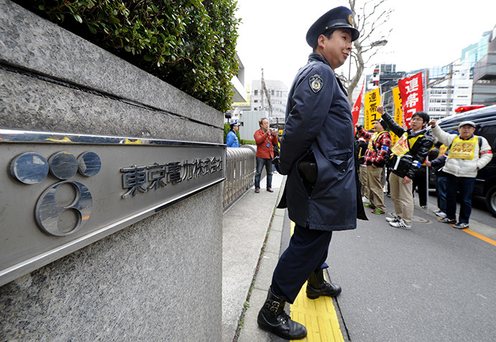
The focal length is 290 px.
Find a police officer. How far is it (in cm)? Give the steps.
Location: (315, 170)
Endpoints: (295, 337), (341, 6)
Apparent size = √((341 − 295)² + (337 − 6)²) = 334 px
Physical size ≈ 170.6 cm
Depth = focal length × physical size ÷ apparent size = 290 × 170.6 ÷ 334 = 148.1 cm
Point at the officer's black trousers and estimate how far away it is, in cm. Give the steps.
Location: (300, 261)
Endpoints: (277, 296), (319, 230)
Apparent size = √((319 − 277)² + (296 − 230)²) = 78 px
Physical size ≈ 40.5 cm
Depth = focal length × physical size ÷ apparent size = 290 × 40.5 ÷ 78 = 150.6 cm
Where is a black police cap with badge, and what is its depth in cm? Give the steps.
Location: (332, 24)
Endpoints: (306, 34), (352, 16)
Apparent size = √((352 − 306)² + (34 − 16)²) = 49 px
Physical size ≈ 27.6 cm
Depth = focal length × physical size ÷ apparent size = 290 × 27.6 ÷ 49 = 163.3 cm
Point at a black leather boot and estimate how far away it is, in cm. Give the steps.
Location: (279, 319)
Endpoints: (264, 304), (298, 339)
Apparent size = √((298 − 264)² + (339 − 304)²) = 49 px
Physical size ≈ 26.5 cm
Depth = focal length × physical size ÷ apparent size = 290 × 26.5 ÷ 49 = 156.8 cm
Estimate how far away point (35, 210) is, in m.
0.61
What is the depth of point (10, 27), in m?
0.60
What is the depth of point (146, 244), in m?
0.89
